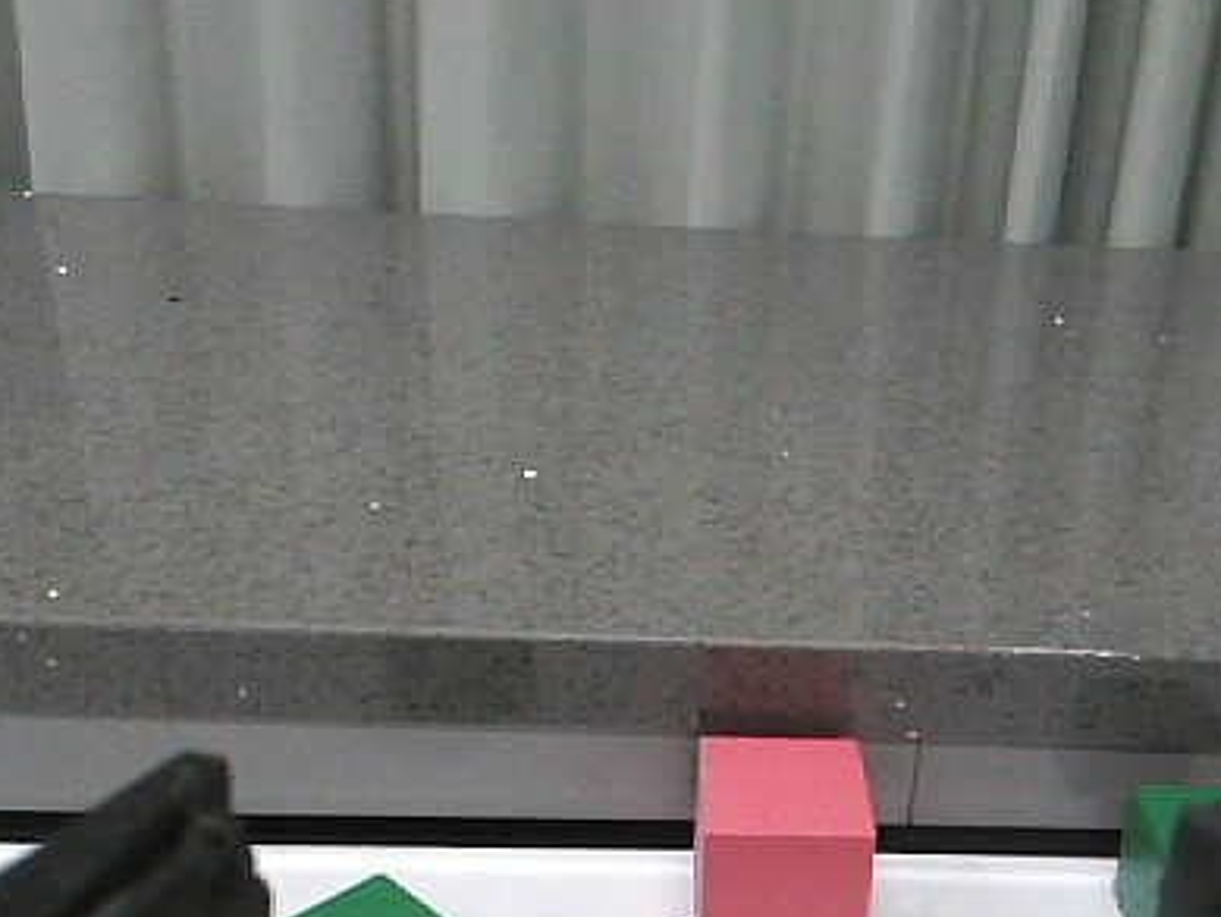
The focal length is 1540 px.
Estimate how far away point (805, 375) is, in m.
0.845
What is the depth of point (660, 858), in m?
0.599
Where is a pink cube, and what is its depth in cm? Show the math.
Position in the image: (783, 805)
Edge pixels: (698, 855), (871, 855)
Size in pixels = 871 - 698 = 173 px
Real size: about 5.8 cm
Depth = focal length * real size / size in pixels = 1540 * 5.8 / 173 = 51.6 cm
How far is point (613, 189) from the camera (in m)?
1.153
